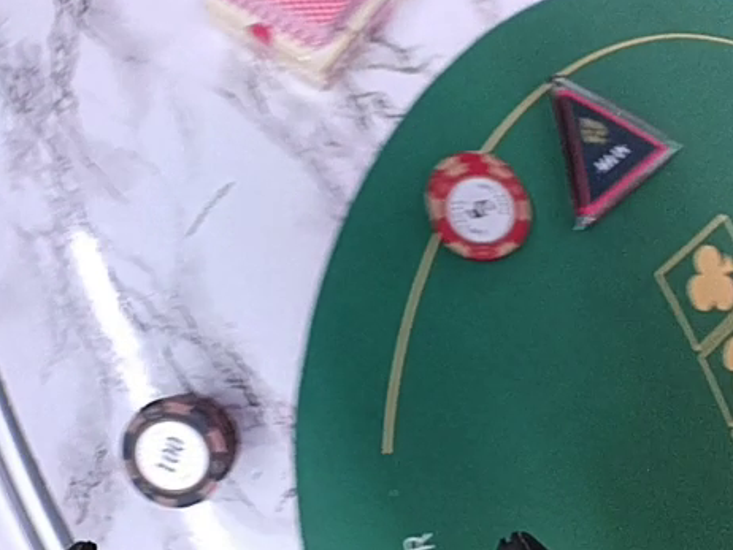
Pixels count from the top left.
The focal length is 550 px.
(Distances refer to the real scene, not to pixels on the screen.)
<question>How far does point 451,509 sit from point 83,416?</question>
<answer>About 16.0 centimeters.</answer>
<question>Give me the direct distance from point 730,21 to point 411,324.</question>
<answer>About 26.0 centimeters.</answer>
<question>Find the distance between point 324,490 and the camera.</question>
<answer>About 20.7 centimeters.</answer>
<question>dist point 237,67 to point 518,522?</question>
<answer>About 23.1 centimeters.</answer>
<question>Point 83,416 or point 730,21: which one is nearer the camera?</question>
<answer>Point 83,416.</answer>
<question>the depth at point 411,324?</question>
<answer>About 21.6 centimeters.</answer>
